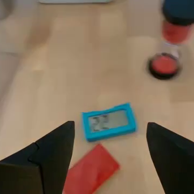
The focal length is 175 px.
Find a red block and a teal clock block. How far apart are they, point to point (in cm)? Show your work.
Red block: at (91, 169), depth ≈ 18.4 cm
Teal clock block: at (109, 122), depth ≈ 21.3 cm
Offset in the image plane ≈ 5.0 cm
Depth offset = 21.3 − 18.4 = 2.9 cm
Straight-line distance = √(offset in the image plane² + depth offset²) = √(5.0² + 2.9²) = 5.8 cm
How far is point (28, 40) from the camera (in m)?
0.333
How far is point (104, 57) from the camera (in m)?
0.284
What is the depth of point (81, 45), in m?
0.306
